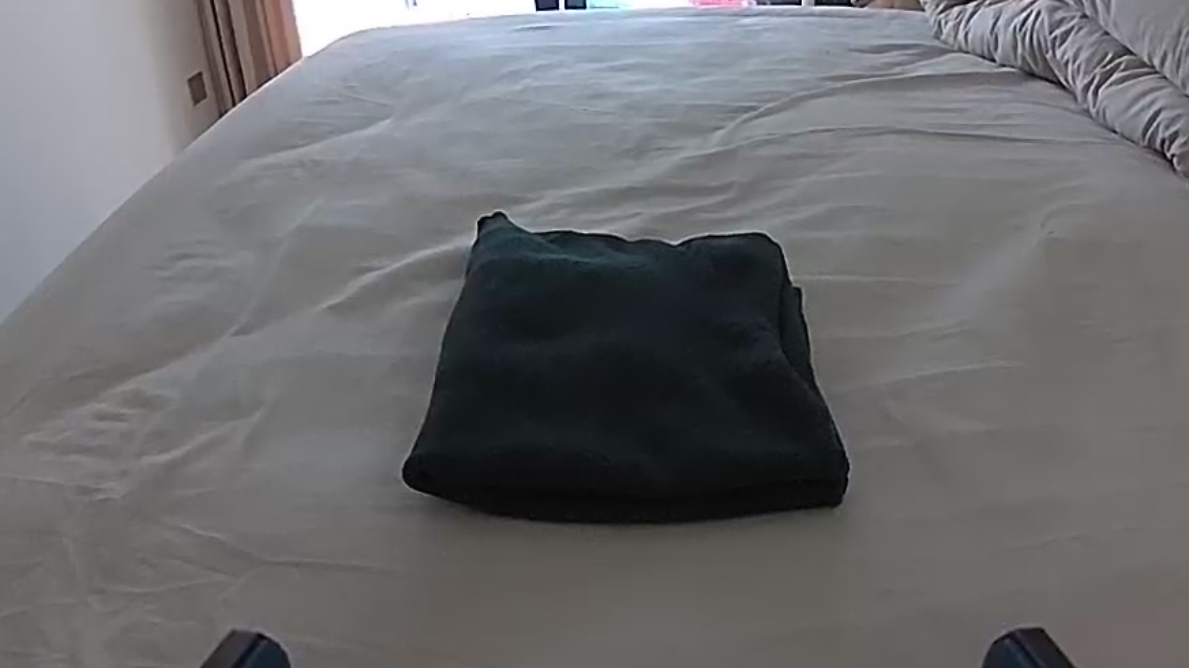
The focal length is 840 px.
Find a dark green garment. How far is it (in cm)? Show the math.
Location: (612, 376)
Endpoints: (439, 360), (817, 390)
Apparent size = sqrt((817 - 439)^2 + (390 - 360)^2) = 379 px
Actual size ≈ 23.3 cm
Depth = focal length * actual size / apparent size = 840 * 23.3 / 379 = 51.6 cm
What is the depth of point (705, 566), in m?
0.424
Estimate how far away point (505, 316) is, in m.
0.552
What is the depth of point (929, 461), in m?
0.479
